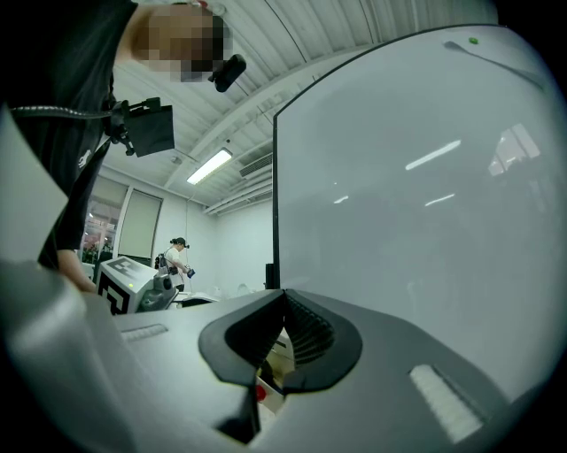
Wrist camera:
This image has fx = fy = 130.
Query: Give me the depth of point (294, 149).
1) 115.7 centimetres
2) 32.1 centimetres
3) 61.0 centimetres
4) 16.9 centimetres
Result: 2)
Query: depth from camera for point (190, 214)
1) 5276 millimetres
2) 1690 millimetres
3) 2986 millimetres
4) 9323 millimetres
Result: 3)
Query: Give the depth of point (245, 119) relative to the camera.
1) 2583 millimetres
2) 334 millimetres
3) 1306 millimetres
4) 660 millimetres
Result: 3)
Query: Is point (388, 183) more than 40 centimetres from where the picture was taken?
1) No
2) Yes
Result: 1)
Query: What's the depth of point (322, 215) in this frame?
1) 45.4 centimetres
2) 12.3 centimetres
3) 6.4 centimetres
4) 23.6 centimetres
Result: 4)
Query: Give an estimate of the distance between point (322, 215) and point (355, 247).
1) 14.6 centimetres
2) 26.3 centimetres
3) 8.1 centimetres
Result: 3)
